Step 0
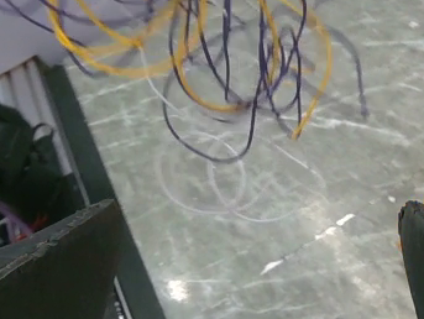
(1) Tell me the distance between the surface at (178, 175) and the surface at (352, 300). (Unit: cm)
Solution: 25.5
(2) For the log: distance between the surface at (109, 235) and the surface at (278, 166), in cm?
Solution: 42.0
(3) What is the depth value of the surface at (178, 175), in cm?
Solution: 59.3
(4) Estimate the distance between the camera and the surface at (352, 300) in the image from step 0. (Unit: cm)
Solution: 43.6
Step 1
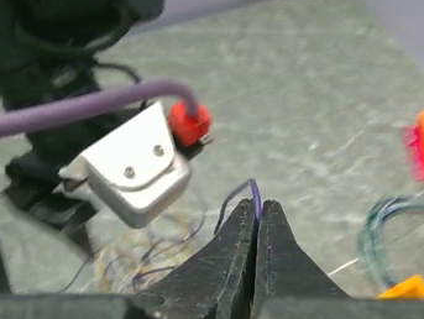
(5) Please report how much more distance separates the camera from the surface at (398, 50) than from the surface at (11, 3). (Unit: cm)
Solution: 57.8
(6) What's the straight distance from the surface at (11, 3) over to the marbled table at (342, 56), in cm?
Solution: 66.3
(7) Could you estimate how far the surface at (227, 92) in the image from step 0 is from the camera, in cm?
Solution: 64.2
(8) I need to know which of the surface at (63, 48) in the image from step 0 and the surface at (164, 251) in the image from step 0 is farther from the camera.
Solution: surface at (63, 48) in the image from step 0
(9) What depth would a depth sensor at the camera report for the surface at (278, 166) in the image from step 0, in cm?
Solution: 54.9
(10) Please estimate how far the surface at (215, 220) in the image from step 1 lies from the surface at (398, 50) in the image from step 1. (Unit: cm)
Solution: 47.8
